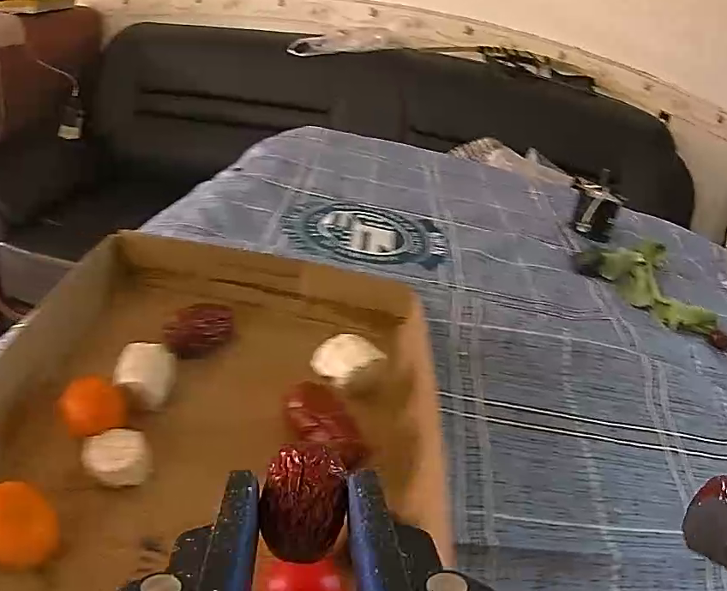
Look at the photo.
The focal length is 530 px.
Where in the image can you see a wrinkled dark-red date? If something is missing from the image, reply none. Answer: column 304, row 513
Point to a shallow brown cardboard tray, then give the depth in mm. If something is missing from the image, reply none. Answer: column 418, row 388, 274 mm
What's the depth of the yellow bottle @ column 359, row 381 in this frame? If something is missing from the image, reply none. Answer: none
